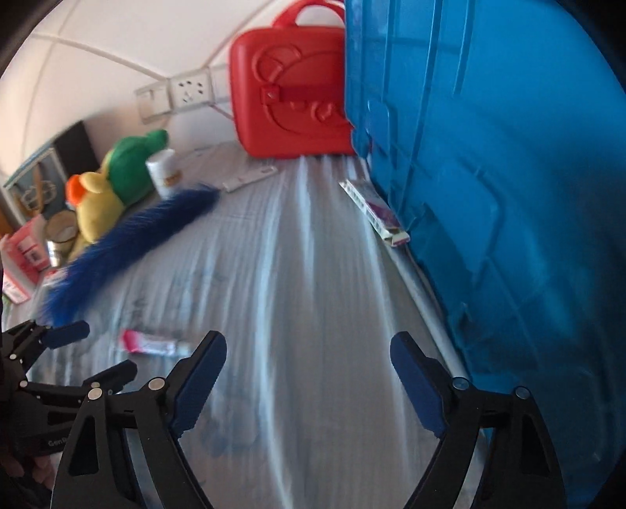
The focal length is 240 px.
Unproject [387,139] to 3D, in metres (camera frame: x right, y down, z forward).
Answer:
(0.063, -0.100, 0.163)

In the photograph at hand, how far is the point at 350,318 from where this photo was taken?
0.204 m

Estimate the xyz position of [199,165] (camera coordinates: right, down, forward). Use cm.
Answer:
(-19.5, -18.4, 37.9)

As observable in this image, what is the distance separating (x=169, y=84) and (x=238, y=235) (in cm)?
36.7

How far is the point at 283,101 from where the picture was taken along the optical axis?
0.280 meters

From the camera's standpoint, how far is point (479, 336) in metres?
0.110

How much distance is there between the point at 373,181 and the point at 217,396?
0.306 m

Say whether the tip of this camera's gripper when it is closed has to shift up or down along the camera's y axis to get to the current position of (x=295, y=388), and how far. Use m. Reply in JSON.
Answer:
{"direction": "down", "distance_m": 0.055}

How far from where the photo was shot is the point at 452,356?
0.173 m

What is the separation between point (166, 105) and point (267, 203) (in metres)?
0.330

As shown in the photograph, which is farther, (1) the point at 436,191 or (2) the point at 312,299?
(2) the point at 312,299

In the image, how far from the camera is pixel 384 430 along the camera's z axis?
5.73 inches

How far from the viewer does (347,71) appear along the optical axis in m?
0.212

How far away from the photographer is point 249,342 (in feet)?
0.630

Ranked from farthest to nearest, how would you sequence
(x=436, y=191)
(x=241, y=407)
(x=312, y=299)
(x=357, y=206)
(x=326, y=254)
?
1. (x=357, y=206)
2. (x=326, y=254)
3. (x=312, y=299)
4. (x=241, y=407)
5. (x=436, y=191)

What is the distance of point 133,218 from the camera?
10.19 inches

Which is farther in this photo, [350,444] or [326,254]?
[326,254]

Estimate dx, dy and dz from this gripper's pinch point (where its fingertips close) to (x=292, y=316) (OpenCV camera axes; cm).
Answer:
(-1.4, 0.6, 7.7)

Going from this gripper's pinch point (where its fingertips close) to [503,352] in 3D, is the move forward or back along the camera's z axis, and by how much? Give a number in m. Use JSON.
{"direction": "back", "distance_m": 0.042}

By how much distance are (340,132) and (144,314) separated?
360mm

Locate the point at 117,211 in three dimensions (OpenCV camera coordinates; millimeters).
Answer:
(-280, -83, 268)

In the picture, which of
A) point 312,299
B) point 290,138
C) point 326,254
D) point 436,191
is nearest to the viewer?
point 436,191

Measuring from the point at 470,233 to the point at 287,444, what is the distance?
179 mm

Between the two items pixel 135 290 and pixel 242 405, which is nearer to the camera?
pixel 242 405

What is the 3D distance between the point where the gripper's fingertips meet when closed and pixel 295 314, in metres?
0.079

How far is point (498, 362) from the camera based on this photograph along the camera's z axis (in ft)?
0.306

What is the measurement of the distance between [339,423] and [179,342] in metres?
0.151
